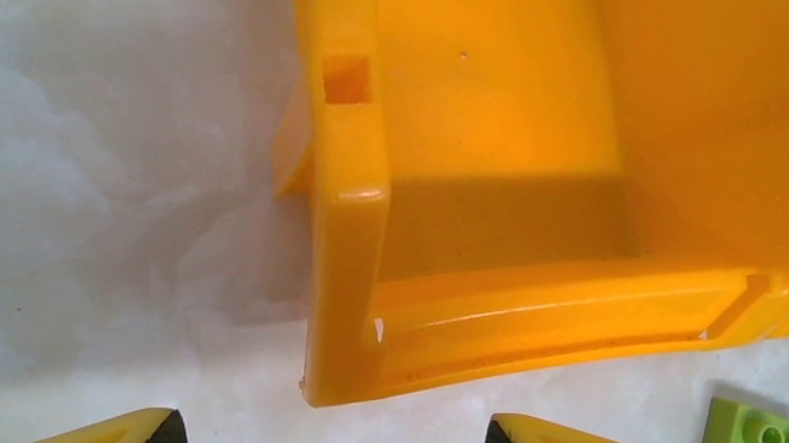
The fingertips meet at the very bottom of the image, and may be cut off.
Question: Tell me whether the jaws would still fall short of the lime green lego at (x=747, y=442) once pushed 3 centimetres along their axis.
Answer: yep

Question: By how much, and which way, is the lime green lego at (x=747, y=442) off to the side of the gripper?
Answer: I'd say 12.4 centimetres right.

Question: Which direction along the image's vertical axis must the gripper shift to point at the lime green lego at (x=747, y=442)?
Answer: It has to go down to point at the lime green lego at (x=747, y=442).

